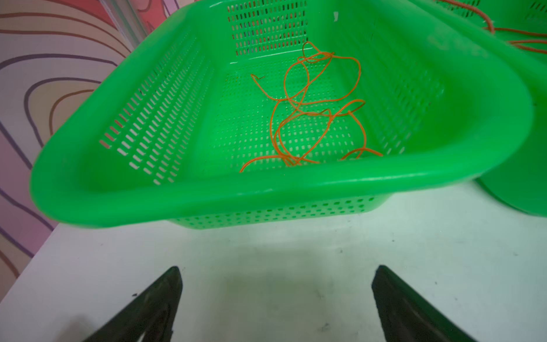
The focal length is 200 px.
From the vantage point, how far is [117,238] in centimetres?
19.3

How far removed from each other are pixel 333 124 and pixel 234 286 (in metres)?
0.182

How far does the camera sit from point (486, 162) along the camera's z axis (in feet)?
0.237

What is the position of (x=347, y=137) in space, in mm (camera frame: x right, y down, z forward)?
(81, -34, 211)

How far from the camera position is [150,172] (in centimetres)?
17.5

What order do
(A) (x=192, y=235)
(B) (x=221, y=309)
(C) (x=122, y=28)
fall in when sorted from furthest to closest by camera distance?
(C) (x=122, y=28) > (A) (x=192, y=235) > (B) (x=221, y=309)

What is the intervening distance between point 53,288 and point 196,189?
0.654ft

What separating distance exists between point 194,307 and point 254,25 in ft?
1.238

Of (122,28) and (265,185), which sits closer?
(265,185)

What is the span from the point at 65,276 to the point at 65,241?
40 millimetres

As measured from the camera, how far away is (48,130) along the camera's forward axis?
26.4cm

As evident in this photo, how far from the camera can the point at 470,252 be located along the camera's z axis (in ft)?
0.447

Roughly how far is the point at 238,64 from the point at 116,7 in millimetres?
232

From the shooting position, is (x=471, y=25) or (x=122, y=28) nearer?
(x=471, y=25)

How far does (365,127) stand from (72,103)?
1.329 feet

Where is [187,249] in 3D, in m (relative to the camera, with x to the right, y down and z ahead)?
(-0.075, 0.064, 0.174)

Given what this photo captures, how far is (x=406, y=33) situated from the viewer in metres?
0.150

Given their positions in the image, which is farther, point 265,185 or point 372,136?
point 372,136

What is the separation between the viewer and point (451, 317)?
0.390 ft

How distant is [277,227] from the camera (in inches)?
6.76

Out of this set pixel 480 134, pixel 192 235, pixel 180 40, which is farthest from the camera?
pixel 180 40

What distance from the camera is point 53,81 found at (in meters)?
0.270

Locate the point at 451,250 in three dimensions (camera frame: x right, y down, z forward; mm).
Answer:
(128, 53, 139)
